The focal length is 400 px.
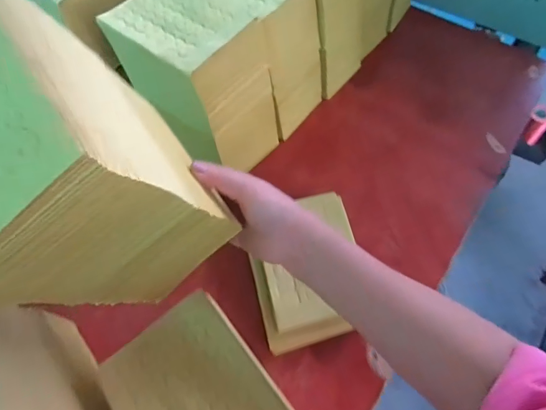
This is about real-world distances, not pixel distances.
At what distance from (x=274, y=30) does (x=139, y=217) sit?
0.328 metres

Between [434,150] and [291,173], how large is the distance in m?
0.240

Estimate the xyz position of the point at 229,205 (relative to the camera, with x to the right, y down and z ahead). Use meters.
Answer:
(-0.041, -0.001, 0.394)

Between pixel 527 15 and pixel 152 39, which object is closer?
pixel 152 39

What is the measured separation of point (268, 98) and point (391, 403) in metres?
0.442

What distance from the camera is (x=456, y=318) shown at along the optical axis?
0.343 meters

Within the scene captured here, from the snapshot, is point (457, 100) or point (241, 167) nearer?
point (241, 167)

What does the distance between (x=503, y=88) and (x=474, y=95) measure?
0.063 metres

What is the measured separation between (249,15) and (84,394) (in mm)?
444

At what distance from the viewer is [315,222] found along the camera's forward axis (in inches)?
14.58

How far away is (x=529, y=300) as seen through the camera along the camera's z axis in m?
1.341

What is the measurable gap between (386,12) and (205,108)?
1.508 ft

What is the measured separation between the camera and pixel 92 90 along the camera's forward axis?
31.5 cm

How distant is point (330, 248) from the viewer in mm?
372

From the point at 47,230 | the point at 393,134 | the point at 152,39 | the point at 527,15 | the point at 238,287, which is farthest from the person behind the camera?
the point at 527,15

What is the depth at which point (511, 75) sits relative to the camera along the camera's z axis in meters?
0.699

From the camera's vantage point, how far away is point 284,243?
37.8 centimetres

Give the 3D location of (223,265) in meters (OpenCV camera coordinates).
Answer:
(-0.062, 0.075, 0.531)

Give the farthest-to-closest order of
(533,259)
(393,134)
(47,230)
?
(533,259) → (393,134) → (47,230)

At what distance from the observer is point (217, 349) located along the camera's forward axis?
0.403 meters

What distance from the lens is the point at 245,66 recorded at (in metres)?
0.487

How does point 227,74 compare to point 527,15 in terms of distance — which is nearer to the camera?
point 227,74

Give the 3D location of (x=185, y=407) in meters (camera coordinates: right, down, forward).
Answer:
(-0.076, 0.177, 0.385)
